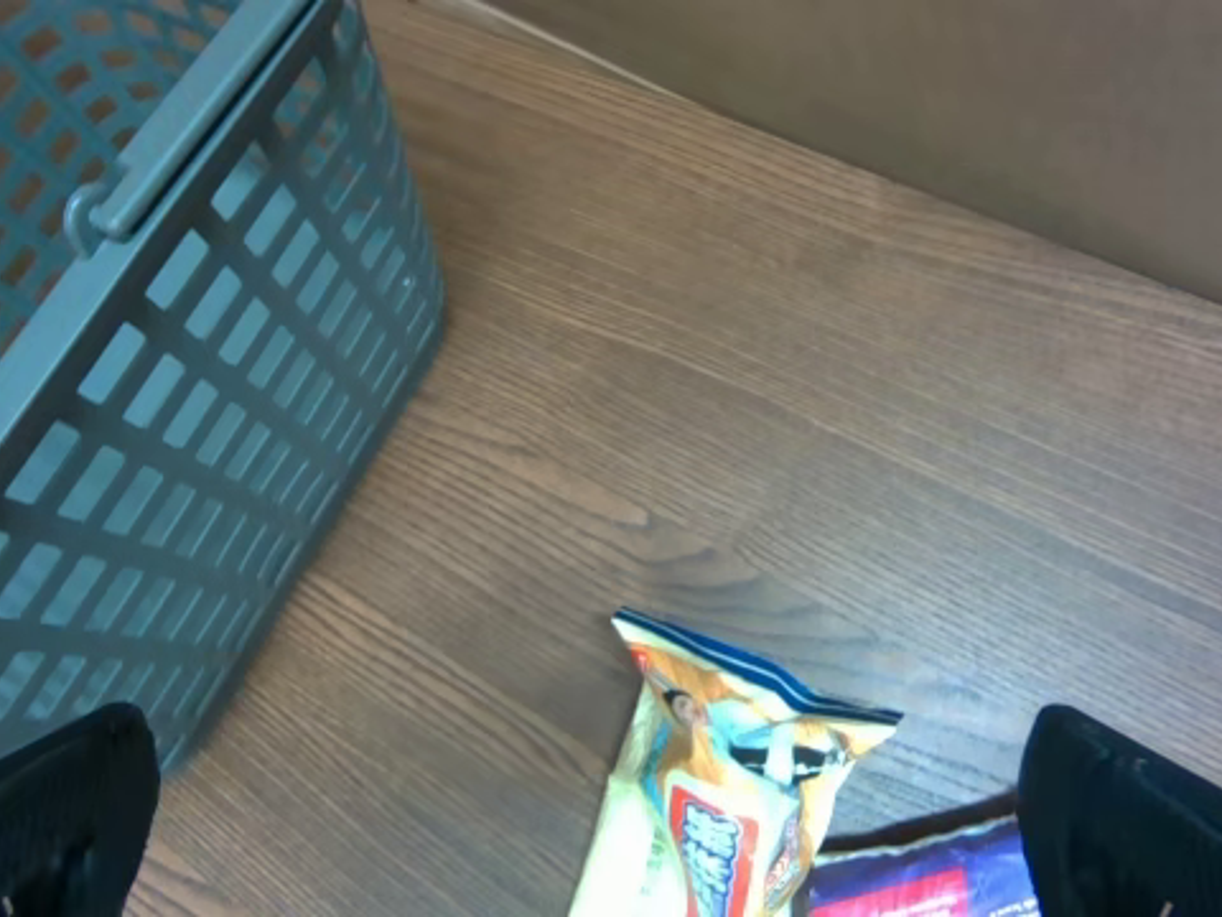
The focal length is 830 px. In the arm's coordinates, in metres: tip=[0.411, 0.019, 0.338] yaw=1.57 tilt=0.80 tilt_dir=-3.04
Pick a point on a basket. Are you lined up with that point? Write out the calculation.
Basket: pixel (98, 276)
Spot straight below the gripper: (639, 754)
Gap right in the image ≈ -0.135 m
Gap up in the image ≈ 0.118 m
Image right, in the arm's axes = (cos(yaw), sin(yaw)) = (cos(1.57), sin(1.57)) = (0.001, 1.000)
Image up, in the arm's axes = (-sin(yaw), cos(yaw)) = (-1.000, 0.001)
Move = gap right × image right + gap up × image up = -0.135 × (0.001, 1.000) + 0.118 × (-1.000, 0.001) = (-0.118, -0.135) m
Goal = tip + move = (0.411, 0.019) + (-0.118, -0.135) = (0.293, -0.116) m
Distance to move = √((-0.118)² + (-0.135)²) = 0.179 m
Lined up (within 0.02 m)? 0.179 ≥ 0.02, so no
